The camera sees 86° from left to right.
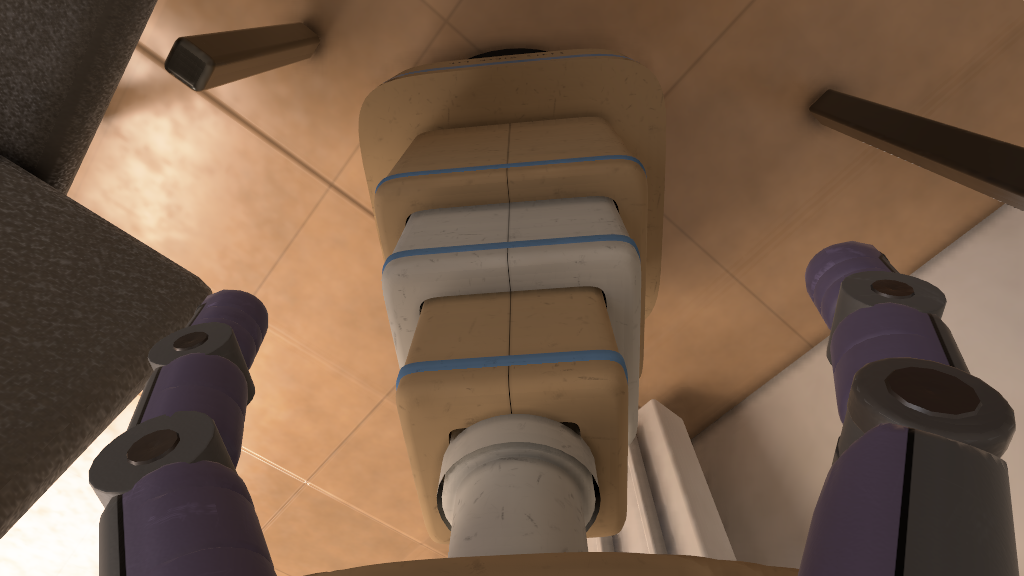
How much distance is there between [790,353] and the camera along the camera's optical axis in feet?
4.361

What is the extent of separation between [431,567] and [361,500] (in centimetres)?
147.7

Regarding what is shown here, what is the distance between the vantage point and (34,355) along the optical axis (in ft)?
1.589

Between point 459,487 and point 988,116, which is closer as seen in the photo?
point 459,487

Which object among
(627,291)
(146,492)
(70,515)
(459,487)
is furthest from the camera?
(70,515)

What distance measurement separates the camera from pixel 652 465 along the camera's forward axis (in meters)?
1.179

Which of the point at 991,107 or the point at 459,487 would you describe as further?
the point at 991,107

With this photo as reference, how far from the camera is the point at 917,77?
1.032 m

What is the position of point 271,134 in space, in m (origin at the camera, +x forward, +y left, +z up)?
(1.097, 0.480, 0.306)

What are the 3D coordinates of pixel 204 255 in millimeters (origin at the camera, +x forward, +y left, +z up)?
(1224, 684, 72)

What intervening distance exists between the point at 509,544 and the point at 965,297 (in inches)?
46.74

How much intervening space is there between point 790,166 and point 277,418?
1.360 m

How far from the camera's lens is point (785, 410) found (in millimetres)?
1277

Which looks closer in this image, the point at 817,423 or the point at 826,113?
the point at 826,113

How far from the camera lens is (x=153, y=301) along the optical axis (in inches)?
23.93

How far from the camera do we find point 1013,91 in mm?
1042

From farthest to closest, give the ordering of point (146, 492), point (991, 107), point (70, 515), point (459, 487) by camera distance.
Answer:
point (70, 515)
point (991, 107)
point (459, 487)
point (146, 492)

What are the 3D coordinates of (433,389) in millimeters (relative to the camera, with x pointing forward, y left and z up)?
(417, 59, -77)

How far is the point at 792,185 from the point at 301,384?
122.8 centimetres

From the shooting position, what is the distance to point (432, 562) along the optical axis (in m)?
0.252

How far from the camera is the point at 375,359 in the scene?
135.2 centimetres

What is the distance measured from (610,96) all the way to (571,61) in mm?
82

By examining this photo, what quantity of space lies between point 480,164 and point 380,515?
1.292 m
